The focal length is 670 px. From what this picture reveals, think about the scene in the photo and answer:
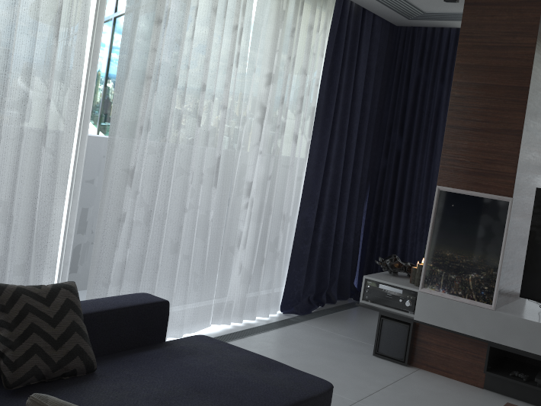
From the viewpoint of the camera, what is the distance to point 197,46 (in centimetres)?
407

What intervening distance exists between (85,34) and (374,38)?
3080 millimetres

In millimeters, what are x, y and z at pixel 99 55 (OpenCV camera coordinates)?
(-952, -824, 3732)

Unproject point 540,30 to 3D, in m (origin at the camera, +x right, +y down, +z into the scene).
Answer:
(1.68, -1.07, 4.07)

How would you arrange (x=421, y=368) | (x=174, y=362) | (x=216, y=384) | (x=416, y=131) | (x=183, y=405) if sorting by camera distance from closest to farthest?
(x=183, y=405)
(x=216, y=384)
(x=174, y=362)
(x=421, y=368)
(x=416, y=131)

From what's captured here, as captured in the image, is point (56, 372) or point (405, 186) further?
point (405, 186)

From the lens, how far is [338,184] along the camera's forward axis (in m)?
5.65

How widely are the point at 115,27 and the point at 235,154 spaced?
3.90ft

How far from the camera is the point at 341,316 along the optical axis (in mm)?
5566

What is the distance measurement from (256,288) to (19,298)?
258 cm

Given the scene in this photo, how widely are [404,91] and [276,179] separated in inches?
69.6

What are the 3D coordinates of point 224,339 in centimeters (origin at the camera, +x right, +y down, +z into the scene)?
(-30, 89, 451)

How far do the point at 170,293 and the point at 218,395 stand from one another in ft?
5.20

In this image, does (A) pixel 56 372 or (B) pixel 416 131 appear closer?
(A) pixel 56 372

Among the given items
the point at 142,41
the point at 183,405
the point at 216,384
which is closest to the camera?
the point at 183,405

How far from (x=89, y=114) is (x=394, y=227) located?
3282 mm

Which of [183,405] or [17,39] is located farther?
[17,39]

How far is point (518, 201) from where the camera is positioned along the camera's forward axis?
4250 mm

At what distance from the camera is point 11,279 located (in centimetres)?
338

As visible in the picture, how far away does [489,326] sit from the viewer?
416 cm

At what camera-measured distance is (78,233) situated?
12.6 ft

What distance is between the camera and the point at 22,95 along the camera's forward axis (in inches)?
126

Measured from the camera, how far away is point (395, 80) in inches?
239
